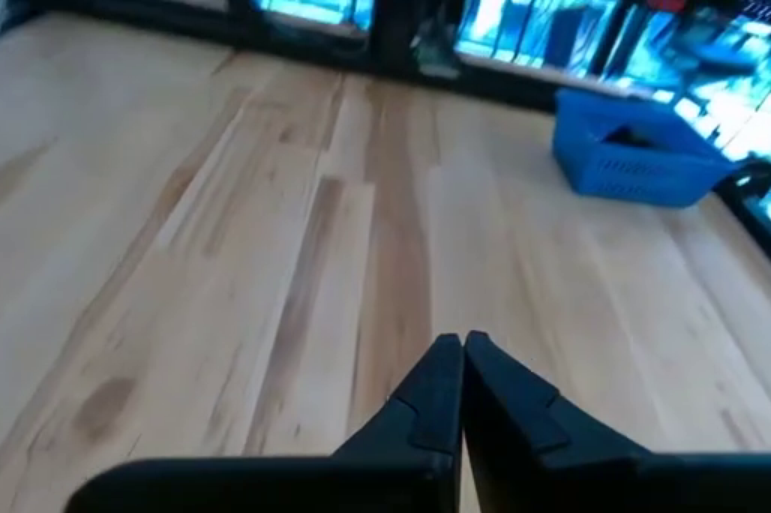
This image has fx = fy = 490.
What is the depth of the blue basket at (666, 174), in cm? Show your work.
True span: about 16.2 cm
Opposite edges: (554, 139), (732, 164)
Span in pixels = sqrt((732 - 554)^2 + (164 - 139)^2) = 180 px
Distance from the camera = focal length * true span / span in pixels = 490 * 16.2 / 180 = 44.1 cm
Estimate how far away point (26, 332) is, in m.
0.237
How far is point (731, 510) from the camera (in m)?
0.035
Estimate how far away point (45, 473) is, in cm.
19.4
